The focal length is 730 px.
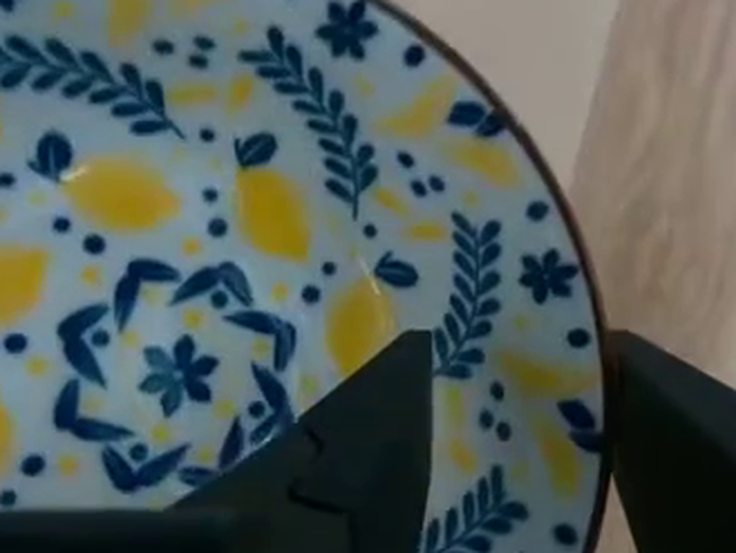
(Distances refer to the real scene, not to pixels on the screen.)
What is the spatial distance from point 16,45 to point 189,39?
23 millimetres

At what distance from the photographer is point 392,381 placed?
87 mm

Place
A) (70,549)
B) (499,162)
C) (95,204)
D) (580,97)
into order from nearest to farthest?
(70,549) < (499,162) < (95,204) < (580,97)

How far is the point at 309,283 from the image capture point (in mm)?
124

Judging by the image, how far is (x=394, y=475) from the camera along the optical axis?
75 mm

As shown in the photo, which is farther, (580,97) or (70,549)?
(580,97)

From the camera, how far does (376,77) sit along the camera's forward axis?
99mm

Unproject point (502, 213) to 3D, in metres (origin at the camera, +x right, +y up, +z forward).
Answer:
(0.019, 0.009, 0.099)

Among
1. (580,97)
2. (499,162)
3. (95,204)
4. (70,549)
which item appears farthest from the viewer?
(580,97)

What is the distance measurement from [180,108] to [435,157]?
0.040m

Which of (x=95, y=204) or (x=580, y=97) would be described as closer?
(x=95, y=204)

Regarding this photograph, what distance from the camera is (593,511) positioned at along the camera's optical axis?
0.310 feet

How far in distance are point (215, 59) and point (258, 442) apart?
6.3 cm

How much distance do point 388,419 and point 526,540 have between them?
0.037m

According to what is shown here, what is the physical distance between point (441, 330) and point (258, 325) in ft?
0.108

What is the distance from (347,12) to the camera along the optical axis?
0.311ft

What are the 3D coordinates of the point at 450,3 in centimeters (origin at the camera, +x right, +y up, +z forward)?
(1.7, 5.7, 14.8)

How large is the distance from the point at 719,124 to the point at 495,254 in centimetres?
8.7

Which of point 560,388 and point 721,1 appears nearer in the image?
point 560,388

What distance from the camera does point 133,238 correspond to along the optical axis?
123 mm

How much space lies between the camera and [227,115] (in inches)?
4.40

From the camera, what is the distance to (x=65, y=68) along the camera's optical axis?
0.105 meters

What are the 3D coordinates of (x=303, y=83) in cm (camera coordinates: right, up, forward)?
(-0.9, 2.8, 10.4)
